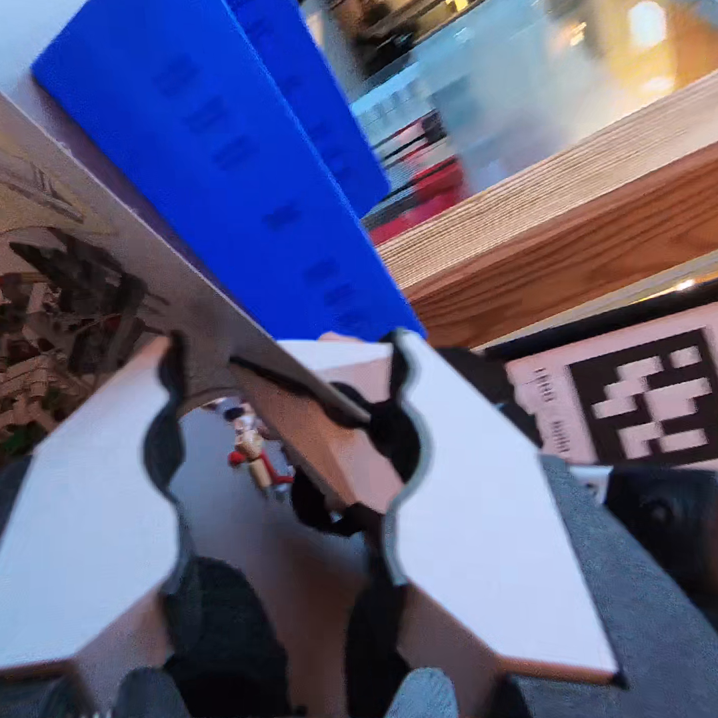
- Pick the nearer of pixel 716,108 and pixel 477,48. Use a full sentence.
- Of pixel 716,108 and pixel 477,48, the one in front from the camera's view is pixel 716,108.
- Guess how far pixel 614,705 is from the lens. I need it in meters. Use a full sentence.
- The distance between the lens and pixel 614,705 is 0.060 m.
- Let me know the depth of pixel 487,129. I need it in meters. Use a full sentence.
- Along the camera's viewing axis, pixel 487,129 is 4.243 m out.
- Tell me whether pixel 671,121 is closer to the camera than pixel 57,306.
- no
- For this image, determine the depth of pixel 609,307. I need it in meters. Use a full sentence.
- The camera's distance to pixel 609,307 comes out to 0.894 m.
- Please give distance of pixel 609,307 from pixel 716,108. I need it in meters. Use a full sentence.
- Between pixel 609,307 and pixel 716,108, the distance is 0.280 m.
